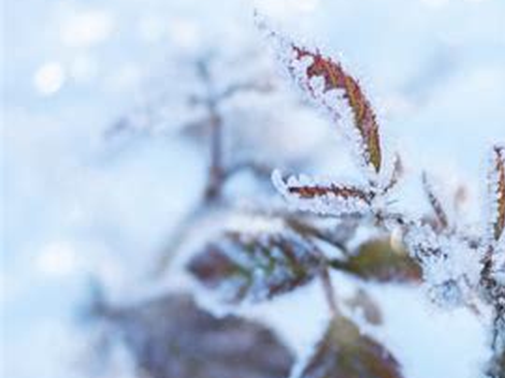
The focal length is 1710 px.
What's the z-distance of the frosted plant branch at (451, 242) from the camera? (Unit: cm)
Roughly 26.3 centimeters from the viewpoint.
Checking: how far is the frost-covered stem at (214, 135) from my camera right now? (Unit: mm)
About 332 millimeters.
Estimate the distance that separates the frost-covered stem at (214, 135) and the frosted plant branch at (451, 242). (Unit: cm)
My estimate is 8.6 centimeters.
